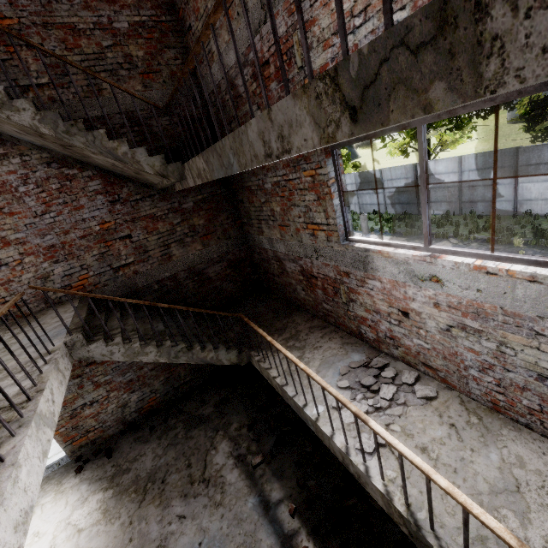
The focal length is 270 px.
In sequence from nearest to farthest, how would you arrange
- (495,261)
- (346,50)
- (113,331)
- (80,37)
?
(346,50) < (495,261) < (113,331) < (80,37)

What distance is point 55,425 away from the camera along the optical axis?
267 cm

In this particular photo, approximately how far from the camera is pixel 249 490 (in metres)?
4.75

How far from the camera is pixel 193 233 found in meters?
6.71

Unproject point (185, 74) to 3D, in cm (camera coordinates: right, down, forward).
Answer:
(-94, -212, 291)

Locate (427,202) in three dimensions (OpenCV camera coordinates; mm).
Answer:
(1658, -771, 2955)

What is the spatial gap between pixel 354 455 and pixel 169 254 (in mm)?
5447

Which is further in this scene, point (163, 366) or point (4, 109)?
point (163, 366)

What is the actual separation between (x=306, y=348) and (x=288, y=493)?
93.2 inches

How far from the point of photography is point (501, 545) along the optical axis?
216 centimetres

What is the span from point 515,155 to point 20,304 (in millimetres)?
21267

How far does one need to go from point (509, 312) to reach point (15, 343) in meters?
6.42

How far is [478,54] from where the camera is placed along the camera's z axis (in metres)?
0.83

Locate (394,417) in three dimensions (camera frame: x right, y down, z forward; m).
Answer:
(1.48, 1.76, 3.36)

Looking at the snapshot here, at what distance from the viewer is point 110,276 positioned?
6.02 metres

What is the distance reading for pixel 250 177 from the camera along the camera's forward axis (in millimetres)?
5867

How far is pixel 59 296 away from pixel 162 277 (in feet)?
6.57

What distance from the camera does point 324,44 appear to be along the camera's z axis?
3.08 metres

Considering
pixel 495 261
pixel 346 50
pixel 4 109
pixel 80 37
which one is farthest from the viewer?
pixel 80 37

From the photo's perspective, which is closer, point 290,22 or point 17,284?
point 290,22

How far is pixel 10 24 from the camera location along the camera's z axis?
4570 millimetres

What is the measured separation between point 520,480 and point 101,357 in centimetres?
509

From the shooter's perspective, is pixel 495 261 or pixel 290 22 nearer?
pixel 495 261
